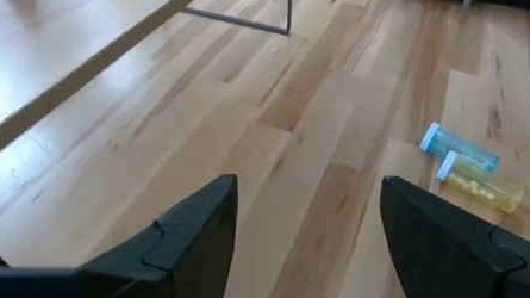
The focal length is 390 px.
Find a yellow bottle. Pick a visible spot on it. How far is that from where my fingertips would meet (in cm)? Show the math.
Where the fingertips would meet: pixel (317, 194), depth ≈ 11.0 cm
Yellow bottle: pixel (460, 172), depth ≈ 32.2 cm
Forward = object depth − fingertip depth = 32.2 − 11.0 = 21.2 cm
Right of the fingertips ≈ 14.0 cm
Down from the fingertips ≈ 1.9 cm
Total distance = √(forward² + right² + down²) = √(21.2² + 14.0² + 1.9²) = 25.5 cm
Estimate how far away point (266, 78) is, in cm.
43.3
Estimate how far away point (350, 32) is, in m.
0.51
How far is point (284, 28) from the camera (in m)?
0.51
